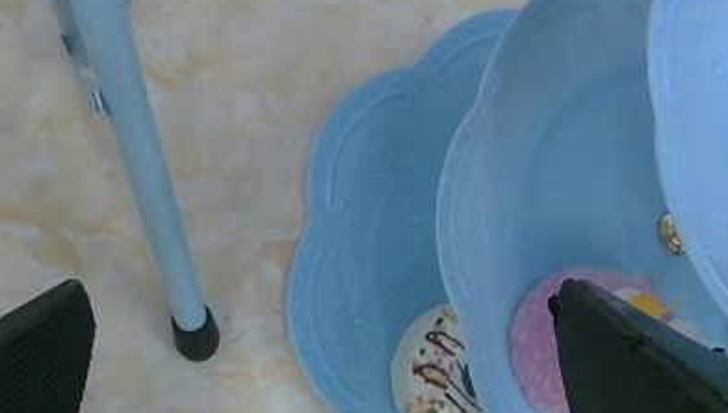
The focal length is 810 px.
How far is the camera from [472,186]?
26.6 cm

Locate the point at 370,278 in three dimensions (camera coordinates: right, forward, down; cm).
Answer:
(0.3, 37.3, 3.3)

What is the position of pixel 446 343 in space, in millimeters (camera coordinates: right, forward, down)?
(34, 341, 57)

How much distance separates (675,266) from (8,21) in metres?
0.317

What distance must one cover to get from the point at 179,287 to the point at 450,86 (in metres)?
0.172

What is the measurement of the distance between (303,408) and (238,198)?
3.97 inches

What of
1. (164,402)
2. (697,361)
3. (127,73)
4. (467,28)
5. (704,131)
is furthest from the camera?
(467,28)

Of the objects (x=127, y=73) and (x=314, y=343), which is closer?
(x=127, y=73)

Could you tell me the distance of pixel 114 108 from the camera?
228 mm

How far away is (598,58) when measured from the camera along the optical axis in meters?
0.289

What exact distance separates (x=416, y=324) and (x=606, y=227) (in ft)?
0.332

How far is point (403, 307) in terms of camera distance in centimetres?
37.2

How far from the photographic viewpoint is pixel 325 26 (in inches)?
16.12

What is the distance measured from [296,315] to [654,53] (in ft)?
0.686

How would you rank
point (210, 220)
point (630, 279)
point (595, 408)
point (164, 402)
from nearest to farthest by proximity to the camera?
point (595, 408) → point (630, 279) → point (164, 402) → point (210, 220)

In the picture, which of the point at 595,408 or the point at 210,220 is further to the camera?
the point at 210,220

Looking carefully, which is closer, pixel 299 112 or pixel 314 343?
pixel 314 343

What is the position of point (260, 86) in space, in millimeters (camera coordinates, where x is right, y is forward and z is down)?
(-51, 394, -59)

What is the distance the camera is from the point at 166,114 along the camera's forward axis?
381mm

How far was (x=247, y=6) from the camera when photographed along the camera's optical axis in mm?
404

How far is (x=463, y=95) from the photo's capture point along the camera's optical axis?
0.401 metres

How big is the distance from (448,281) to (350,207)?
12.8 cm

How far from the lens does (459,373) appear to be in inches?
13.45
